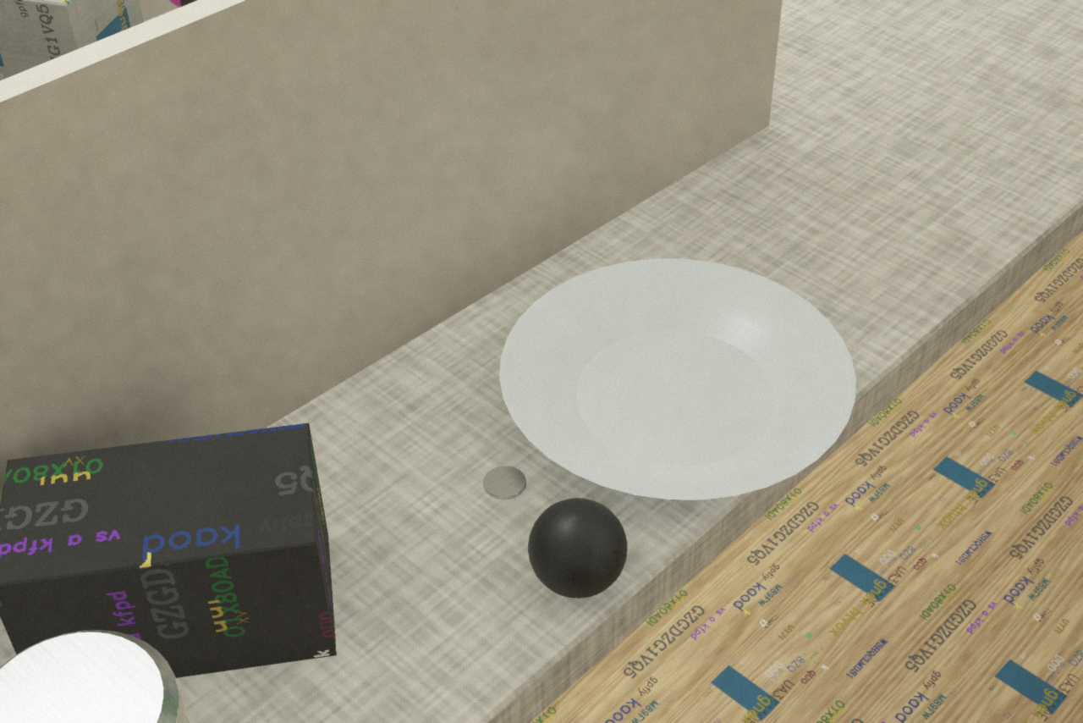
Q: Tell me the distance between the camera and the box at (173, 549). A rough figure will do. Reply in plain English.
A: The photo places the box at (173, 549) at a depth of 554 millimetres.
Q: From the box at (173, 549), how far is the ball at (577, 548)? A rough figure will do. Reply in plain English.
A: The box at (173, 549) and the ball at (577, 548) are 162 millimetres apart.
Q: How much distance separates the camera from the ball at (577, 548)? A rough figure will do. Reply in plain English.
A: Along the camera's viewing axis, the ball at (577, 548) is 597 millimetres out.
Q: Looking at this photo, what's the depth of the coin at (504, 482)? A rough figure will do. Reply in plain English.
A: The distance from the camera to the coin at (504, 482) is 673 millimetres.
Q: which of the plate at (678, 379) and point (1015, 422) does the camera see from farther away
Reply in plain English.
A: Between the plate at (678, 379) and point (1015, 422), the more distant from the lens is point (1015, 422).
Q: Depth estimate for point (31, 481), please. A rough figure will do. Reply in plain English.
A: Along the camera's viewing axis, point (31, 481) is 581 millimetres out.
